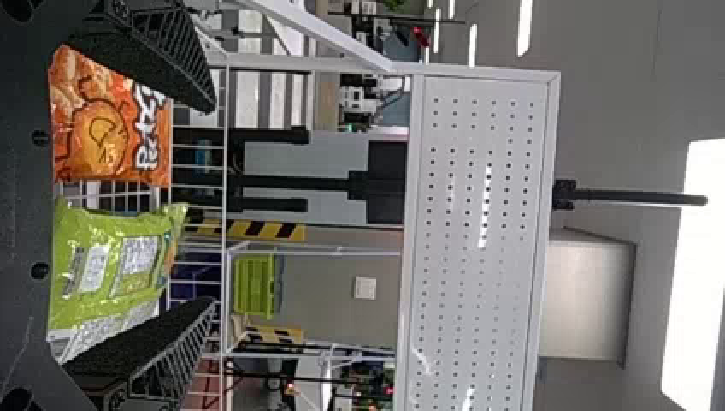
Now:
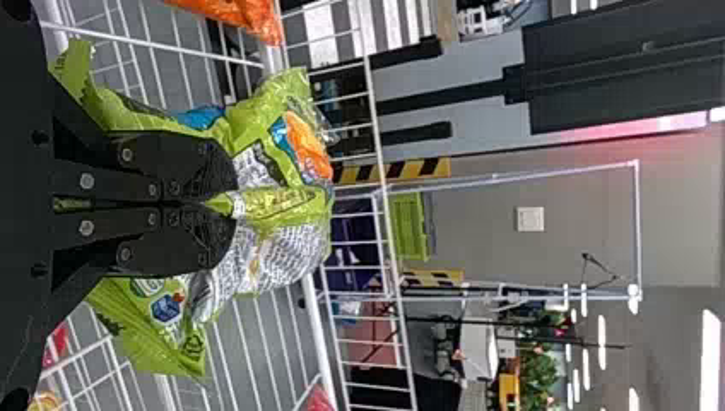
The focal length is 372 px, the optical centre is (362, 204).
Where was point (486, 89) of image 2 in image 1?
[335, 184]
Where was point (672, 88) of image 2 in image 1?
hidden
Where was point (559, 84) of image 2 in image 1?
[388, 193]
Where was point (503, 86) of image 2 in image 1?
[348, 185]
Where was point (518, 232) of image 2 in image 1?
[354, 298]
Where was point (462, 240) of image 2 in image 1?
[306, 301]
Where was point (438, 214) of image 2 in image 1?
[287, 276]
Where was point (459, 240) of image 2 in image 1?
[303, 301]
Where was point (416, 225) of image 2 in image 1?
[265, 284]
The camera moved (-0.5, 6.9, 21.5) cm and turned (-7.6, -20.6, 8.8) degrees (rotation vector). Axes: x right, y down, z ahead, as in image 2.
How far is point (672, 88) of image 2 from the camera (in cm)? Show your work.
Match in image 1: hidden, so can't triangulate
Depth by eye: about 101.8 cm
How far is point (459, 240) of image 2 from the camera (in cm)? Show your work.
Match in image 1: (303, 301)
Lens distortion: small
With the camera's turn undone = (303, 301) rotated by (7.6, 20.6, -8.8) degrees = (449, 248)
Parallax in x = 449 - 459 = -10 px
Pixels from centre = 449 - 362 = 87 px
Depth = (focal length * move right - pixels from centre * move ahead) / parallax = (372 * (-0.5) - 87 * 21.5) / (-10) = (-186 - 1870.5) / (-10) = -2056.5 / (-10) = 205.7 cm
